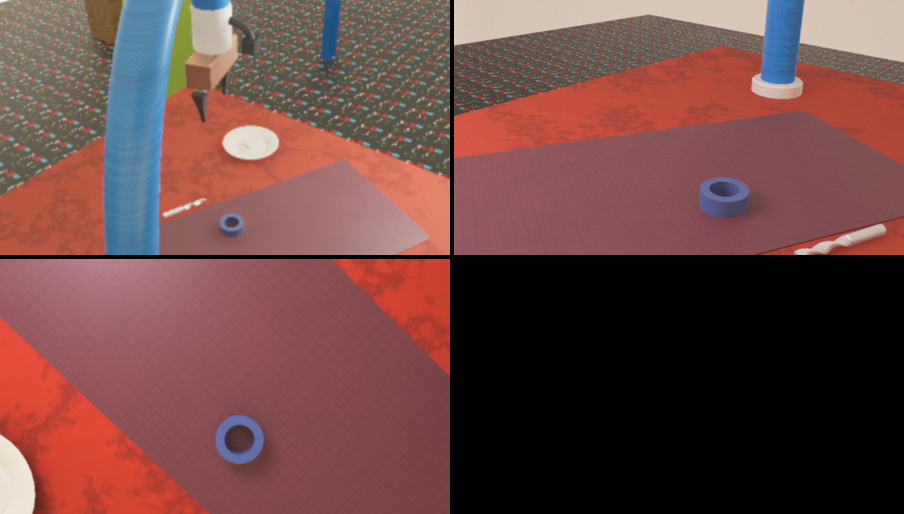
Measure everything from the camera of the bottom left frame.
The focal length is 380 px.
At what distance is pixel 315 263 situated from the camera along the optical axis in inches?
16.64

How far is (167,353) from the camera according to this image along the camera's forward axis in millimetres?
424

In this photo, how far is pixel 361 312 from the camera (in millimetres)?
419

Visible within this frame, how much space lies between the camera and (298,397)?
0.419 m

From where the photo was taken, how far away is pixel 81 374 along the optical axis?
42.6 centimetres

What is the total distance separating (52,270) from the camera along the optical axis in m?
0.431

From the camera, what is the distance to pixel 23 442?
0.428 meters

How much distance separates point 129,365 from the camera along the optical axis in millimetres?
425

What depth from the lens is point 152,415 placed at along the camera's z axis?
42.3cm
